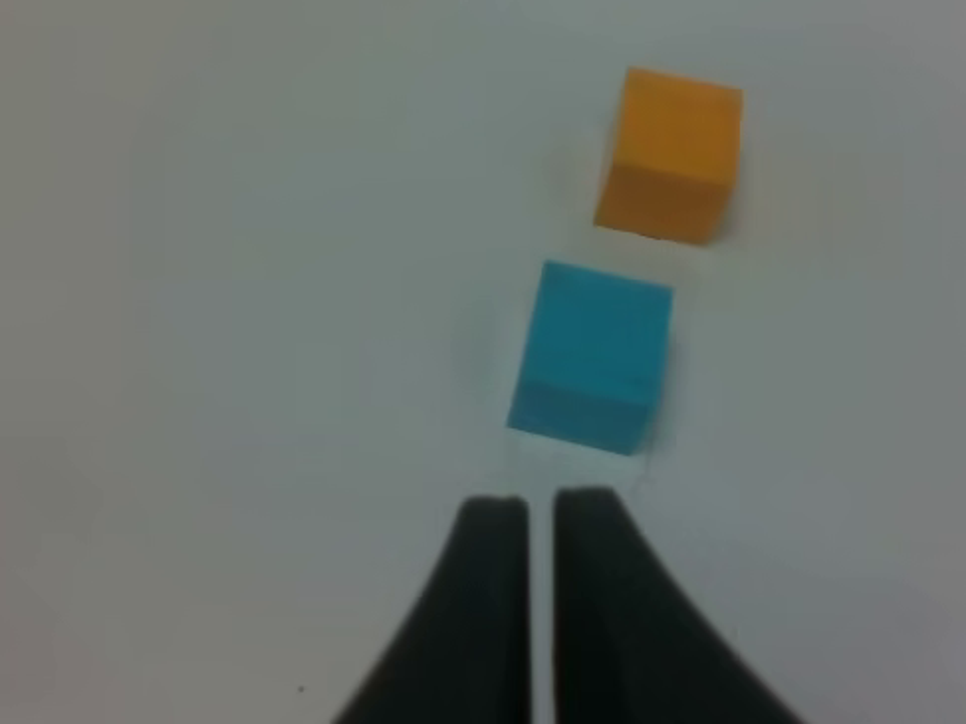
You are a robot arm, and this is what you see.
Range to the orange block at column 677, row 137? About 38.8 cm.
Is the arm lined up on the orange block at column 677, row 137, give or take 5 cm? No.
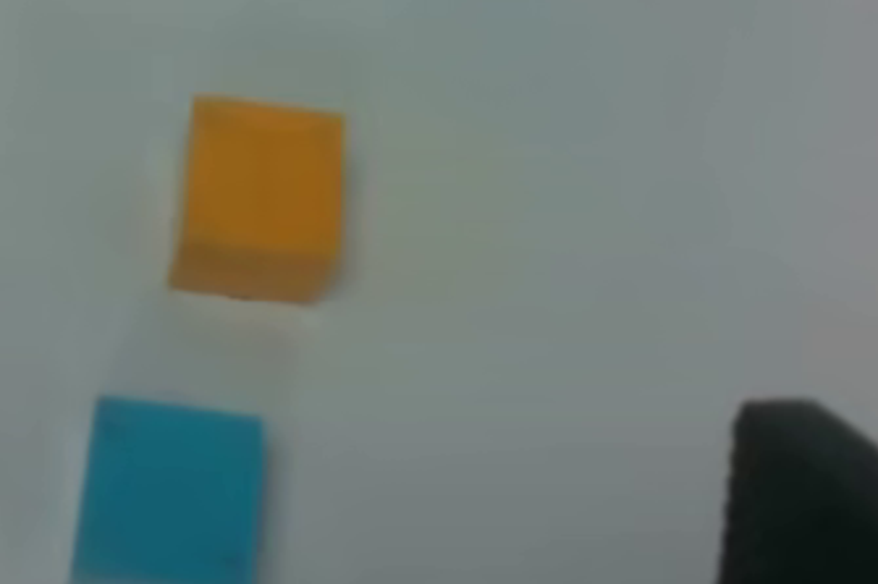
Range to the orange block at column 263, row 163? About 40.1 cm.
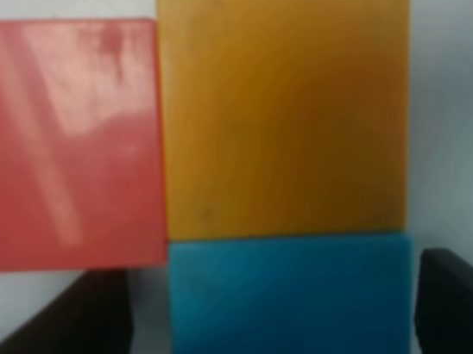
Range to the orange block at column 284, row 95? About 9.1 cm.
